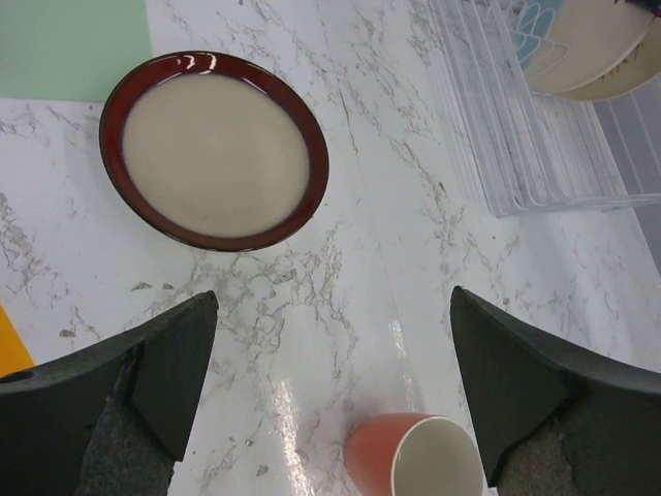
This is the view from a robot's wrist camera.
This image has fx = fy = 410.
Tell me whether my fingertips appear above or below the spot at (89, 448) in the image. above
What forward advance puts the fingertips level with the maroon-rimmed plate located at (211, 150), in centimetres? 23.0 cm
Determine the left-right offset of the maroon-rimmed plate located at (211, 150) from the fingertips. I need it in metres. 0.114 m to the left
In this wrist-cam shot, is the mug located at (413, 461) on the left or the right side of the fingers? right
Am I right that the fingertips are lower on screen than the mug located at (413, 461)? no
